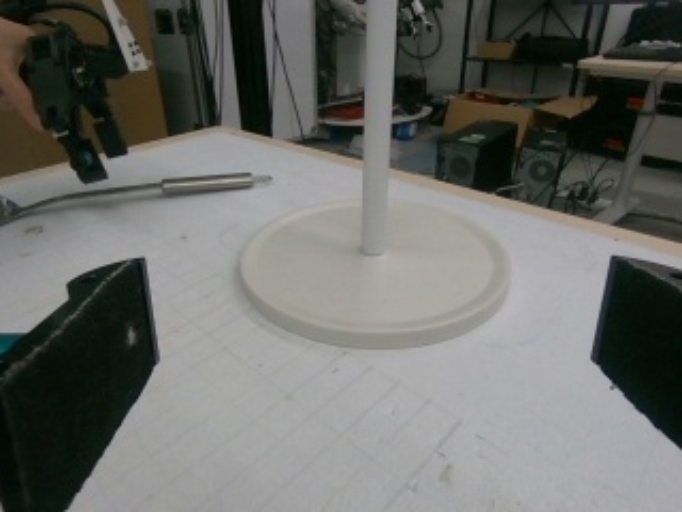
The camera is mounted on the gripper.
nearer item, the ladle located at (75, 195) vs the spot at (209, 310) - the spot at (209, 310)
the spot at (209, 208) observed depth - 48 centimetres
the spot at (612, 470) range from camera - 21 centimetres
camera range to the spot at (248, 361) - 28 centimetres
the spot at (143, 201) z distance from camera - 50 centimetres
the spot at (452, 368) depth - 27 centimetres
